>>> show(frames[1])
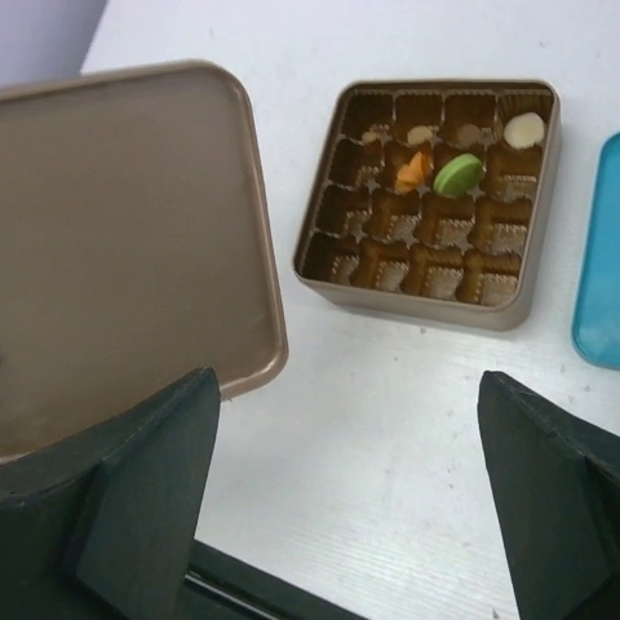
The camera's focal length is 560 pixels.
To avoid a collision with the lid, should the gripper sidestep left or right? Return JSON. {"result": "right"}
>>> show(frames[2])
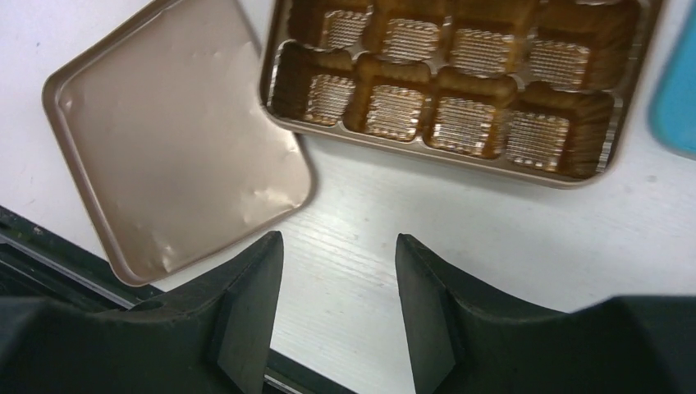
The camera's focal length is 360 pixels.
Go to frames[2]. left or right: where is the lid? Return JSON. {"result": "left"}
